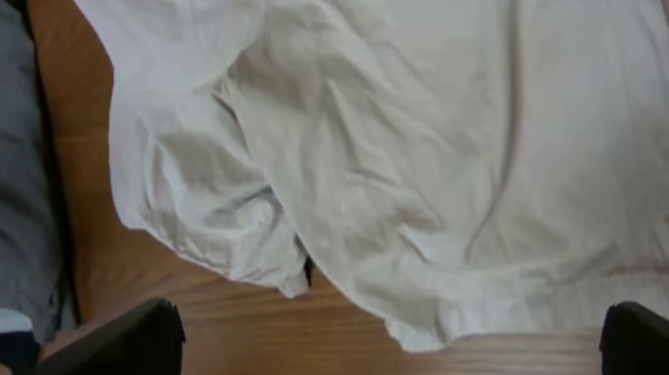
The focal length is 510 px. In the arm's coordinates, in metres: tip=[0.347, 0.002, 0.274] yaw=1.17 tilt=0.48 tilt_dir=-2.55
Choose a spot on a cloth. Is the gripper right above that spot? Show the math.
Cloth: pixel (383, 28)
Where the gripper would land: (554, 128)
Gap right in the image ≈ -0.131 m
Gap up in the image ≈ 0.069 m
Image right, in the arm's axes = (cos(yaw), sin(yaw)) = (cos(1.17), sin(1.17)) = (0.390, 0.921)
Image up, in the arm's axes = (-sin(yaw), cos(yaw)) = (-0.921, 0.390)
Move = gap right · image right + gap up · image up = -0.131 · (0.390, 0.921) + 0.069 · (-0.921, 0.390) = (-0.115, -0.094) m
Goal = tip + move = (0.347, 0.002) + (-0.115, -0.094) = (0.232, -0.092) m
Distance to move = √((-0.115)² + (-0.094)²) = 0.149 m
Lined up (within 0.02 m)? 0.149 ≥ 0.02, so no
